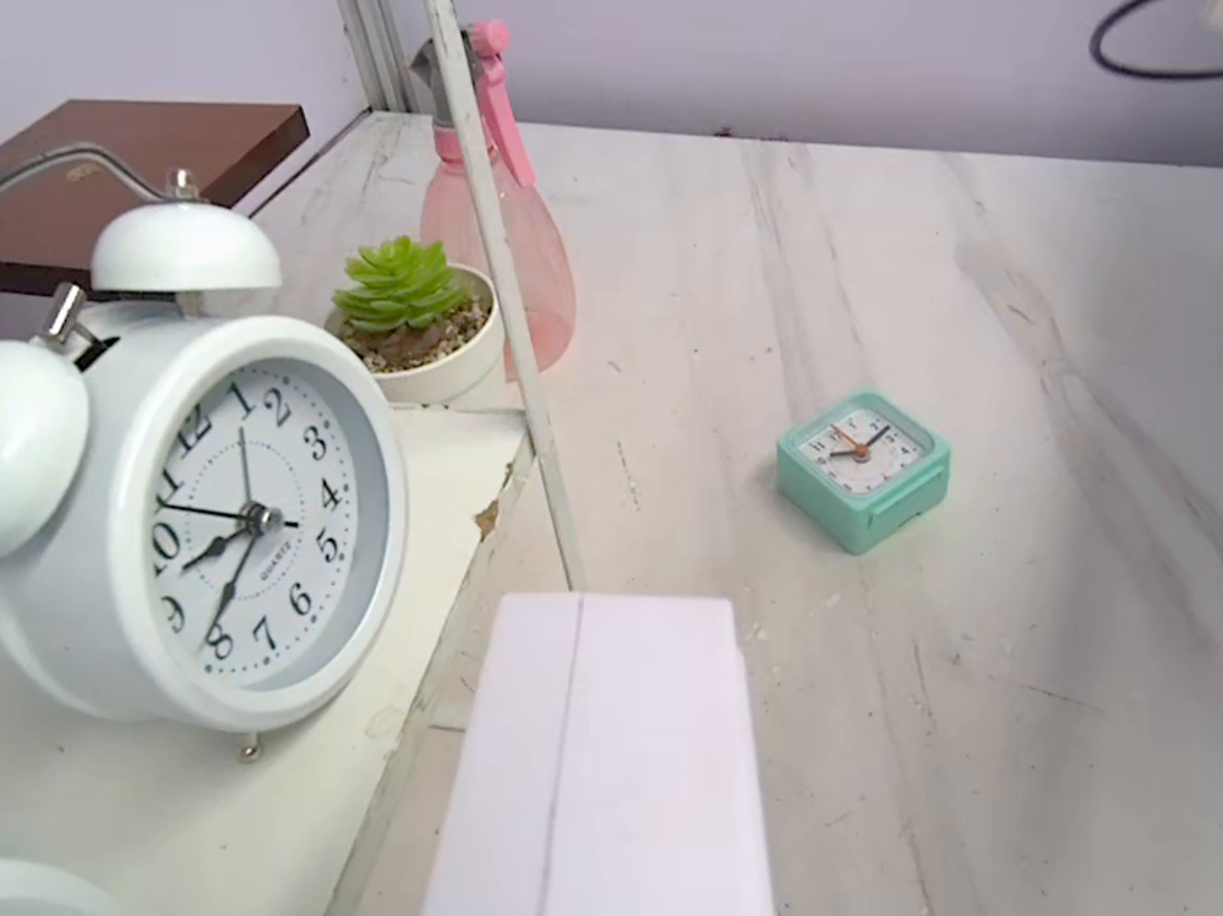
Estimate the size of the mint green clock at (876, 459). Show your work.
True size: about 7.0 cm
Edge pixels: (802, 507), (924, 428)
Size in pixels = sqrt((924 - 802)^2 + (507 - 428)^2) = 145 px
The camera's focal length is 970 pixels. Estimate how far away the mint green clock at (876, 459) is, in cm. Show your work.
Depth = focal length * true size / size in pixels = 970 * 7.0 / 145 = 46.8 cm
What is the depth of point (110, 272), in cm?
18.9
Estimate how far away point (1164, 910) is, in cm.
33.1
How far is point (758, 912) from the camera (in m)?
0.08
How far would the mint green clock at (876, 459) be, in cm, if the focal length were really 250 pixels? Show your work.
Depth = focal length * true size / size in pixels = 250 * 7.0 / 145 = 12.1 cm
